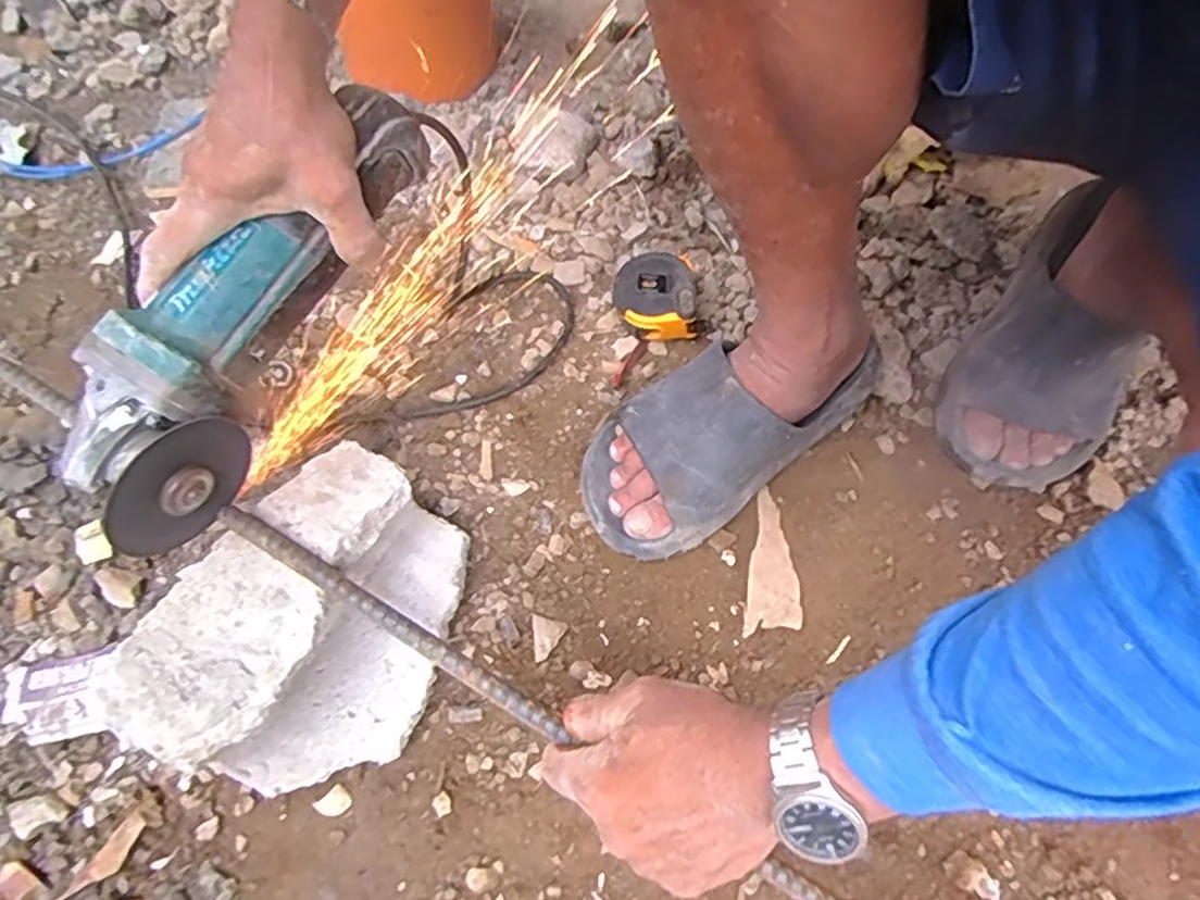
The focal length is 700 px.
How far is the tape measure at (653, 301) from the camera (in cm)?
59.1
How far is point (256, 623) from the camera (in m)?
0.39
